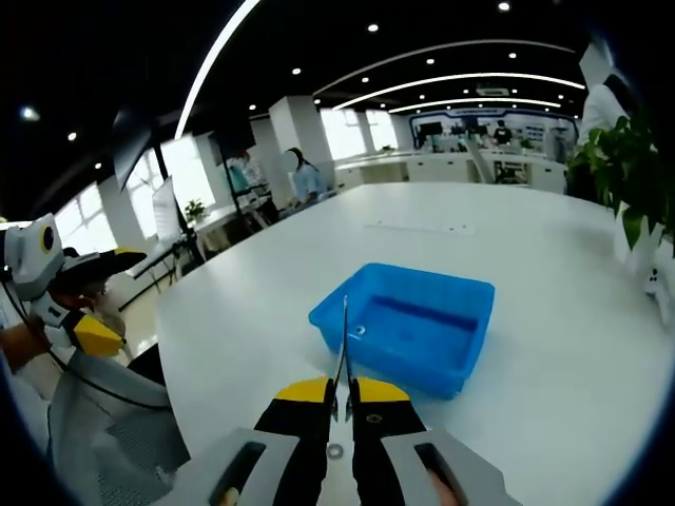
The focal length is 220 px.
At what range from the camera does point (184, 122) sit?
2.42 m

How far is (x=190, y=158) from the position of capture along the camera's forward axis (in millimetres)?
3212

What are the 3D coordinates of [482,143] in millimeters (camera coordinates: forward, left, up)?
(3711, -3219, 2835)

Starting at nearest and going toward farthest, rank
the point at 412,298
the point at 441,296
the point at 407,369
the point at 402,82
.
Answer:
the point at 407,369
the point at 441,296
the point at 412,298
the point at 402,82

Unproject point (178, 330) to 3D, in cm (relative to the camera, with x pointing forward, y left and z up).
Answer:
(35.1, 32.5, -12.4)

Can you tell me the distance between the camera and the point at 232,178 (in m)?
1.59

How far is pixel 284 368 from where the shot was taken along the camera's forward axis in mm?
237

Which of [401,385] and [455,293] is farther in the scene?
[455,293]

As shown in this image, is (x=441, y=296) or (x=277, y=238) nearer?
(x=441, y=296)

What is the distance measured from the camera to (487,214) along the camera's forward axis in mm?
478

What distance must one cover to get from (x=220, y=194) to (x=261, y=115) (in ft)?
6.25

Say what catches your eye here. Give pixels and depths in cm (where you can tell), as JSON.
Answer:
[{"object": "tweezers", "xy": [344, 343]}, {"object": "white tabletop", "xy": [232, 306], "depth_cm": 38.6}, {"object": "loose washer", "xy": [334, 452], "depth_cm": 14.0}, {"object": "blue container", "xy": [452, 369]}]

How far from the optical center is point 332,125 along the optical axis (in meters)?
4.75

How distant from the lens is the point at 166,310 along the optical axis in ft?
1.46

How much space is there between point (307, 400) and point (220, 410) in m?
0.20

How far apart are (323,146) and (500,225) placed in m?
4.20

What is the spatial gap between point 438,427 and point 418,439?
0.439ft

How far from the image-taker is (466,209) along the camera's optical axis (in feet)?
1.76
